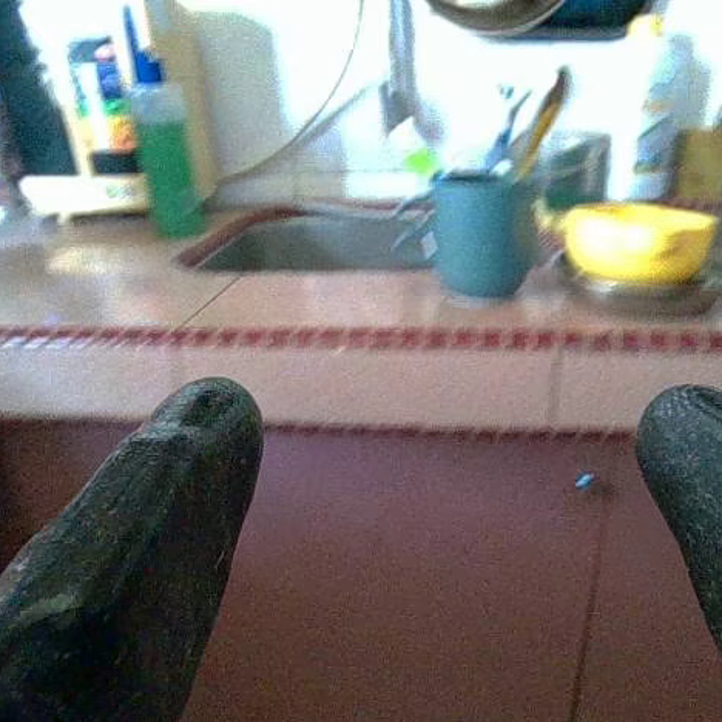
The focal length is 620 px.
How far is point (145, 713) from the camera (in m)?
0.064
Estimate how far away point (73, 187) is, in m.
0.816
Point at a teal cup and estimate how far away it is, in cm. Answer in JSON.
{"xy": [483, 222], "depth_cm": 46.7}
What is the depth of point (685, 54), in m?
0.847
